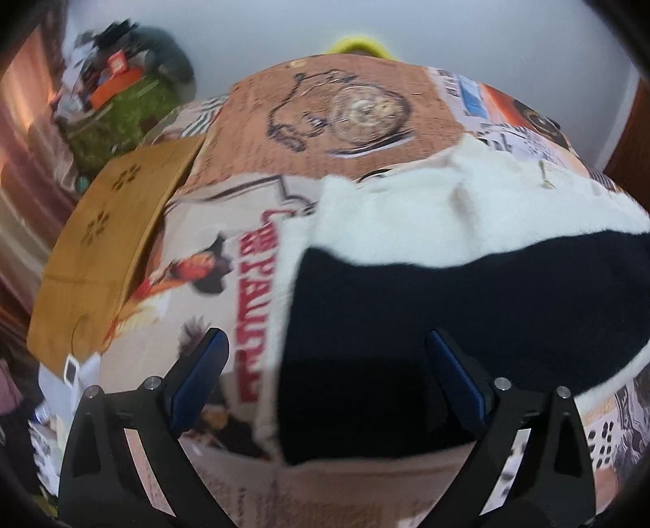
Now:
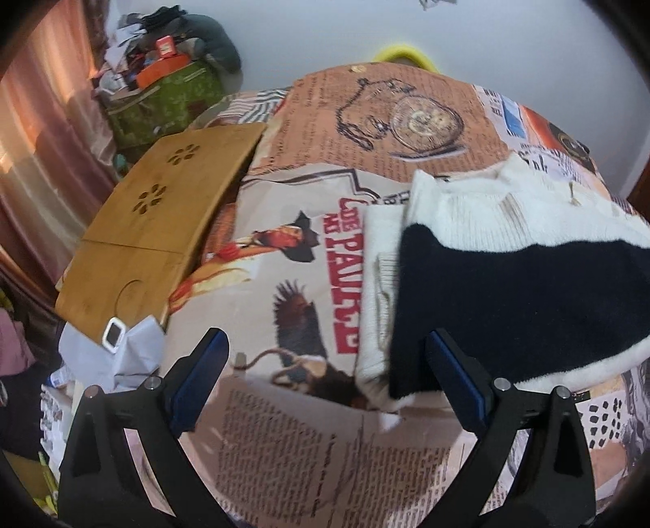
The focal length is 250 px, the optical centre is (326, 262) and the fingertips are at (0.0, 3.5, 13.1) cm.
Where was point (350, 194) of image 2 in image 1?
[276, 204]
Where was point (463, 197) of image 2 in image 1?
[396, 195]
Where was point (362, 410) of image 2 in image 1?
[273, 464]
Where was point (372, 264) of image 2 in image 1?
[275, 296]
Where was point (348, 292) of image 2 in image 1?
[256, 328]
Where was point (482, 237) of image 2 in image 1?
[416, 248]
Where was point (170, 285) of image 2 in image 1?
[112, 319]
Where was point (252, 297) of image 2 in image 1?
[159, 340]
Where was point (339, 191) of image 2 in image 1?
[264, 203]
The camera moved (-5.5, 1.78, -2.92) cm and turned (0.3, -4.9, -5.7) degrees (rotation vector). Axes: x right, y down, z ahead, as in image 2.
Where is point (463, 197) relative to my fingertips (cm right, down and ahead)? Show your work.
Match in image 1: (396, 195)
Lens distortion: too large to triangulate
Depth: about 20.4 cm
Right of the camera: about 13.0 cm
Down from the camera: about -6.2 cm
Offset = (right, down, depth) - fingertips = (13.0, -6.2, 20.4) - (0.0, 3.5, 13.1) = (13.0, -9.7, 7.3) cm
If I closed now, would that point be between the fingertips? no
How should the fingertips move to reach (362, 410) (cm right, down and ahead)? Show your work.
Match in image 1: (273, 464)
Lens distortion: too large to triangulate
Depth: about 13.6 cm
Right of the camera: about 2.3 cm
Down from the camera: about 9.3 cm
Offset = (right, down, depth) - fingertips = (2.3, 9.3, 13.6) - (0.0, 3.5, 13.1) = (2.3, 5.8, 0.5) cm
If I closed now, would that point be between the fingertips? no
